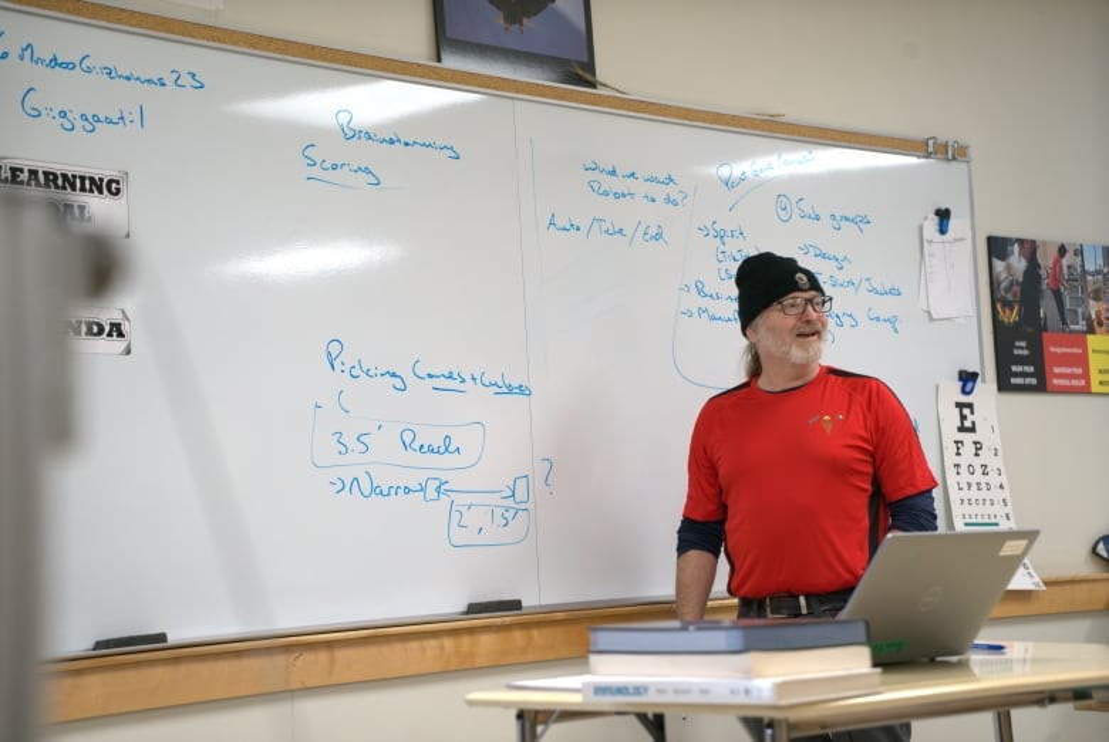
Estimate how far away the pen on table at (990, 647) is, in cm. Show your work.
Edge pixels: (971, 646), (1006, 648)
True span ≈ 6.0 cm
Apparent span = √((1006 - 971)² + (648 - 646)²) = 35 px
Focal length ≈ 1200 px
Depth = focal length × true span / apparent span = 1200 × 6.0 / 35 = 205.7 cm
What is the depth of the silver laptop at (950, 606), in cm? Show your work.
Edge pixels: (838, 618), (1038, 531)
True span ≈ 31.5 cm
Apparent span = √((1038 - 838)² + (618 - 531)²) = 218 px
Depth = focal length × true span / apparent span = 1200 × 31.5 / 218 = 173.4 cm
